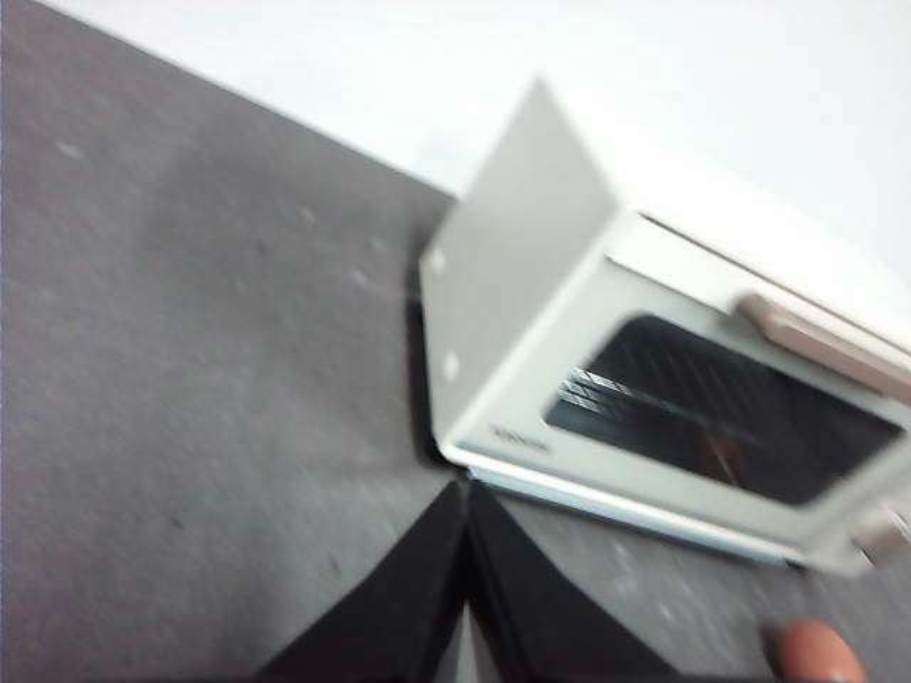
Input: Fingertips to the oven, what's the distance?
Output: 215 mm
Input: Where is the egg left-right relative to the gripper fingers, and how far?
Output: Right: 217 mm
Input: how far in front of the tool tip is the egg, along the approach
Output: 205 mm
